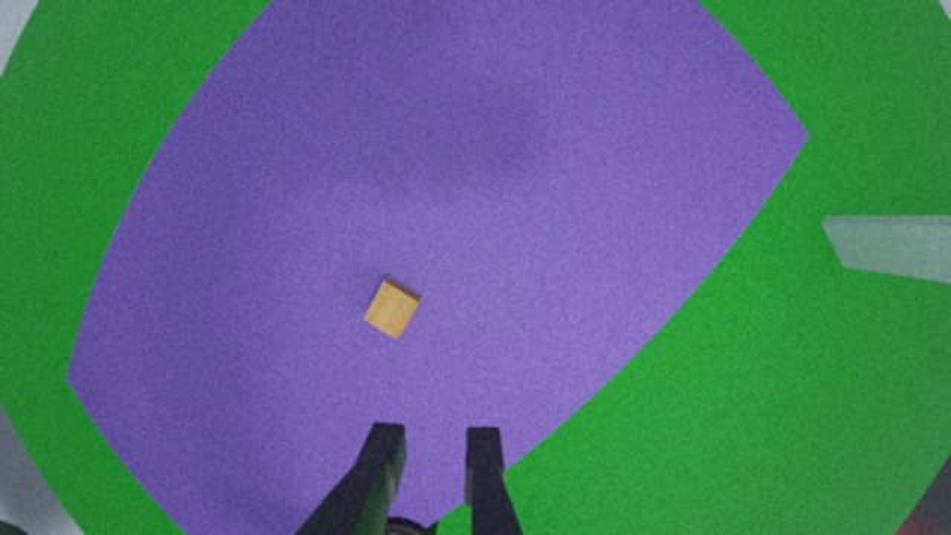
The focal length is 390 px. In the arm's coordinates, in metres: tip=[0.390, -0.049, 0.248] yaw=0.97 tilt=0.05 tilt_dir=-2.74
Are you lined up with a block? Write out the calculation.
Block: pixel (393, 308)
Where the gripper would land: (474, 291)
Error right in the image ≈ -0.079 m
Error up in the image ≈ -0.014 m
Image right, in the arm's axes = (cos(yaw), sin(yaw)) = (cos(0.97), sin(0.97)) = (0.565, 0.825)
Image up, in the arm's axes = (-sin(yaw), cos(yaw)) = (-0.825, 0.565)
Move = error right × image right + error up × image up = -0.079 × (0.565, 0.825) + (-0.014) × (-0.825, 0.565) = (-0.033, -0.073) m
New position = tip + move = (0.390, -0.049) + (-0.033, -0.073) = (0.357, -0.122) m
Distance to move = √((-0.033)² + (-0.073)²) = 0.080 m
Lined up (within 0.02 m)? 0.080 ≥ 0.02, so no
